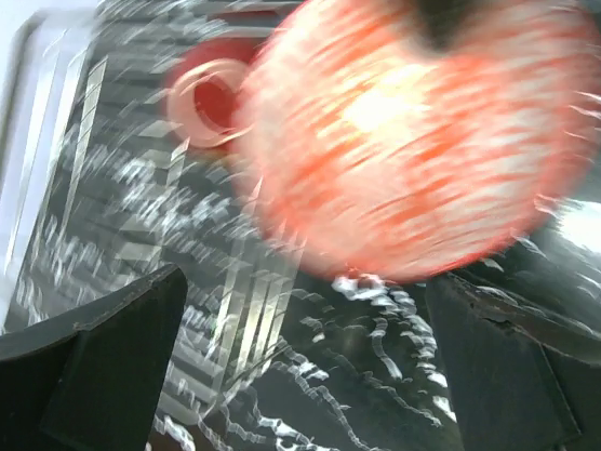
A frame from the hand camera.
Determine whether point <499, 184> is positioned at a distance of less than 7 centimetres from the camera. No.
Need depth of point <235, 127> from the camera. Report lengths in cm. ~32.3 centimetres.
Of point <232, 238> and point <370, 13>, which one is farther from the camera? Point <232, 238>.
